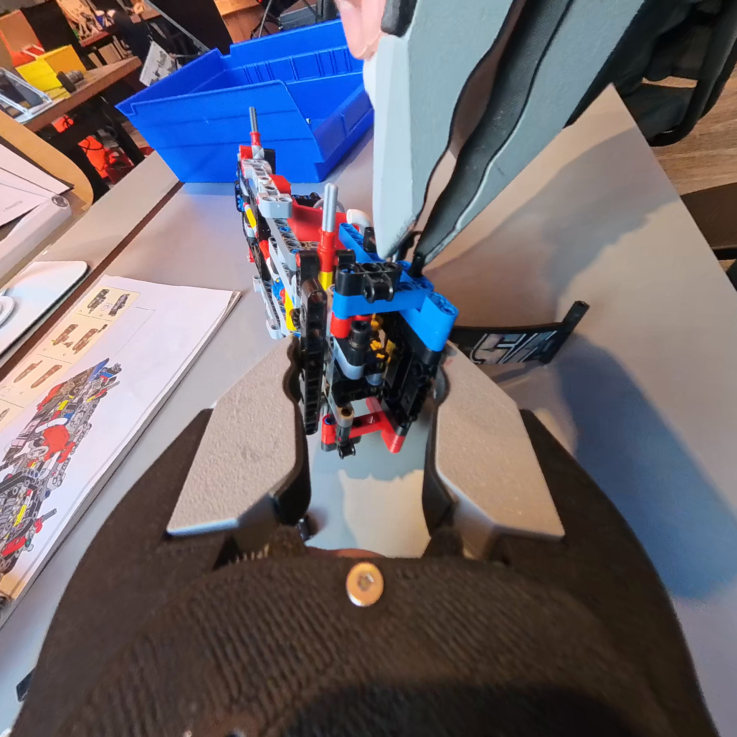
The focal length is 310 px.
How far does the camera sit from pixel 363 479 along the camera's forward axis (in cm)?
17.3

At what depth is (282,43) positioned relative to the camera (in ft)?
1.470

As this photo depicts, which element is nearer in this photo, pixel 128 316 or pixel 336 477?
pixel 336 477

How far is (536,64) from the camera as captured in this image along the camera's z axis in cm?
8.9

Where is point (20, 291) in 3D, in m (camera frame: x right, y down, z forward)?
(-0.435, -0.096, 0.386)

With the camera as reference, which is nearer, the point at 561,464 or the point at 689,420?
the point at 561,464

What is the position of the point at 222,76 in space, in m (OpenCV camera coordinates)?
(-0.237, -0.475, 0.504)

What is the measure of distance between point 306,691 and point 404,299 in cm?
9.9

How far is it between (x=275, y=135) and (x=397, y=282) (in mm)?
356

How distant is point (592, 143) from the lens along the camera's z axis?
0.305 meters

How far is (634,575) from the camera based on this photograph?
0.179 ft

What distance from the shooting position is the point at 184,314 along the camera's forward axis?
11.43 inches

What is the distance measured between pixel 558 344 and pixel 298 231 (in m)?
0.152

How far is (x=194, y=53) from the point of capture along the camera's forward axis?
2.628m

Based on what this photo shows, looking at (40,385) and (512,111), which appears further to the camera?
(40,385)

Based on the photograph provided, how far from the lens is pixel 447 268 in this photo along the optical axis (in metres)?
0.253

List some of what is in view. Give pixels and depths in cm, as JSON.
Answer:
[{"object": "blue beam", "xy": [392, 307], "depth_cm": 11.0}, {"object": "lego model", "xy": [351, 319], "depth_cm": 10.9}, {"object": "grey table", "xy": [518, 255], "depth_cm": 24.3}]

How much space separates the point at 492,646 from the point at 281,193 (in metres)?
0.194
